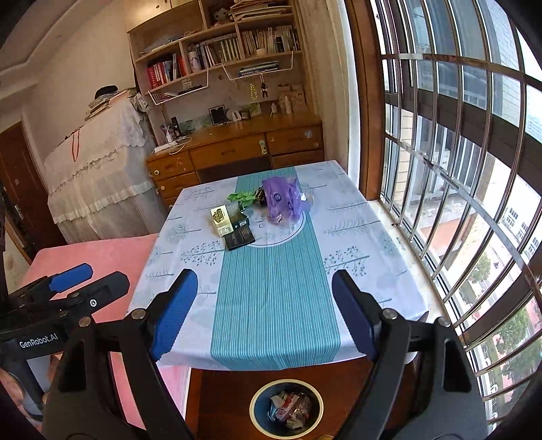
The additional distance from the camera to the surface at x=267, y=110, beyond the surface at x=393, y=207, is 0.55 m.
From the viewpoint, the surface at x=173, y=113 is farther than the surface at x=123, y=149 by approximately 0.29 m.
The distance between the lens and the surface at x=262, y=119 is 1.38 m.
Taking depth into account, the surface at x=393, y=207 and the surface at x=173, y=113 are 1.73 m apart.
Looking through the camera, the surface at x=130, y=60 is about 1.11 m away.
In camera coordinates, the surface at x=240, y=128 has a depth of 1.30 m.
